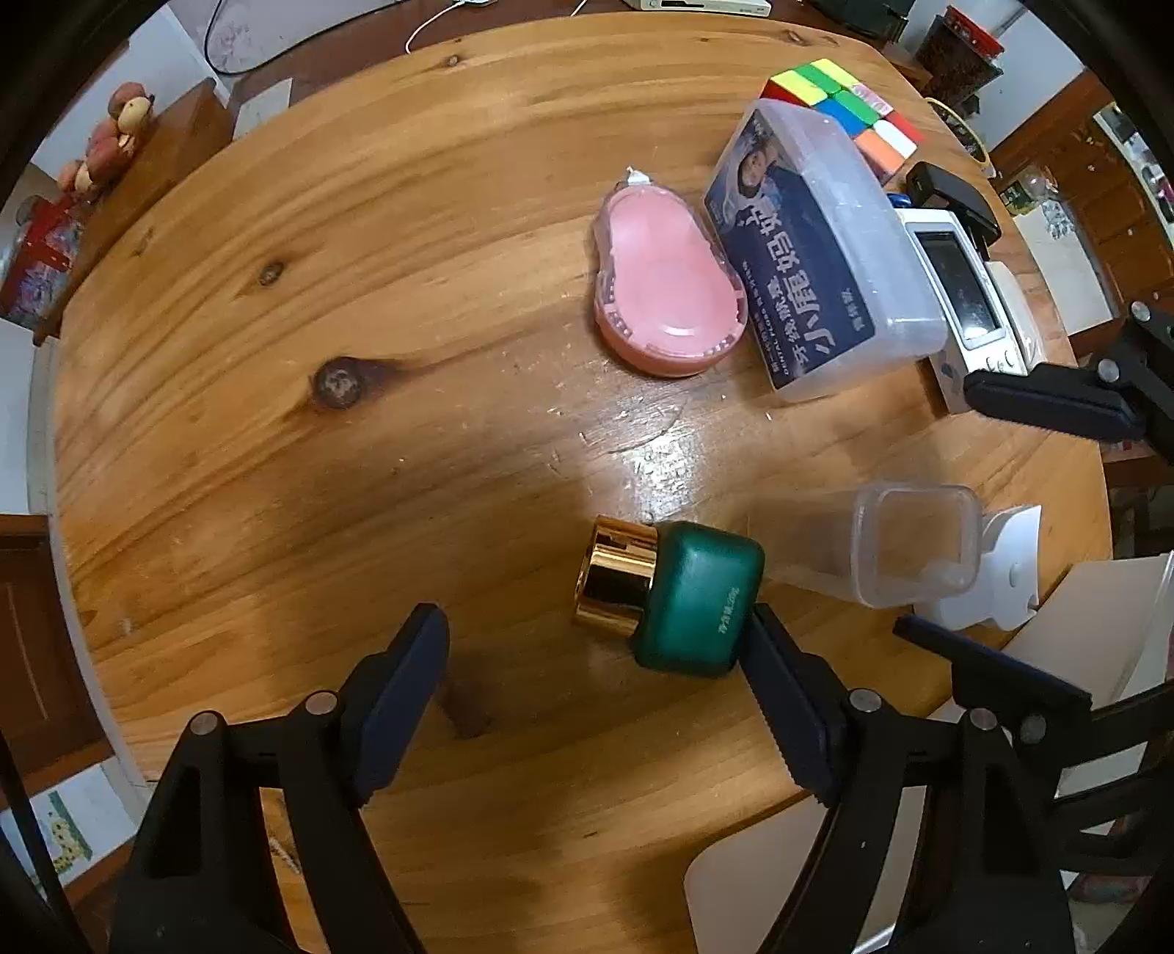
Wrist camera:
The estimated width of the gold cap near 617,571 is 0.016 meters.
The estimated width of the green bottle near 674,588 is 0.040 meters.
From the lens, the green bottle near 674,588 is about 0.097 meters away.
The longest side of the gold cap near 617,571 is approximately 0.026 meters.
